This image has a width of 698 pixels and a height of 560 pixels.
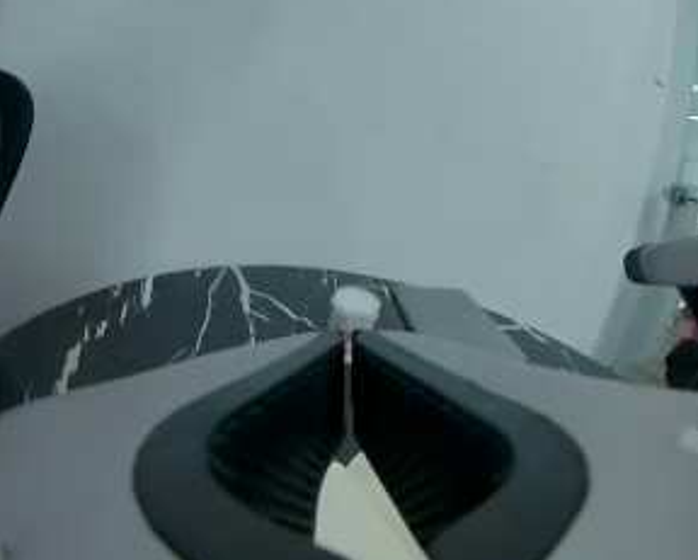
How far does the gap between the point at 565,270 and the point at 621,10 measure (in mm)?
866

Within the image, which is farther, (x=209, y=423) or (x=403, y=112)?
(x=403, y=112)

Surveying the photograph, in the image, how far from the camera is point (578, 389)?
0.07m

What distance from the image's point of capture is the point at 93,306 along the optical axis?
420 millimetres

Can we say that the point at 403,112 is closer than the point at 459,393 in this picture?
No

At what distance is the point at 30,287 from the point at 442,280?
32.37 inches

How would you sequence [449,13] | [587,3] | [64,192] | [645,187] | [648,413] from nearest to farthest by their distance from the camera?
[648,413], [64,192], [449,13], [587,3], [645,187]

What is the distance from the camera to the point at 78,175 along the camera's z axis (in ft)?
1.58

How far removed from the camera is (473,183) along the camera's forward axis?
78.6cm

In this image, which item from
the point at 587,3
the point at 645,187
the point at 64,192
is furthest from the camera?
the point at 645,187

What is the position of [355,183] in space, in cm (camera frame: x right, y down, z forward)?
(1.1, -18.0, 67.0)

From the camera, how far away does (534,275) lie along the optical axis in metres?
1.02

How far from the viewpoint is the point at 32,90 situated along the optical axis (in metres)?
0.40

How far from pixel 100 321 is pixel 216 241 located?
0.832 feet

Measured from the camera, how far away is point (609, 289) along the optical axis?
4.220 ft

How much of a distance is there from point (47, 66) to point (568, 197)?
4.091 ft

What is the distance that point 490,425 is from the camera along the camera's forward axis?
2.69 inches

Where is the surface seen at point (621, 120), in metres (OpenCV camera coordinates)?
(0.913, -0.466, 0.950)

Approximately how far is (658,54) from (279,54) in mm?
1413

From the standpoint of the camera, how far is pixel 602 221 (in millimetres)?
1091

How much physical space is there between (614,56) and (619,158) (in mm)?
347

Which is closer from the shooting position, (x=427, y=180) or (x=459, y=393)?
(x=459, y=393)

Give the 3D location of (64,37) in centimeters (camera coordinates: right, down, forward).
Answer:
(-43.4, -32.0, 37.7)
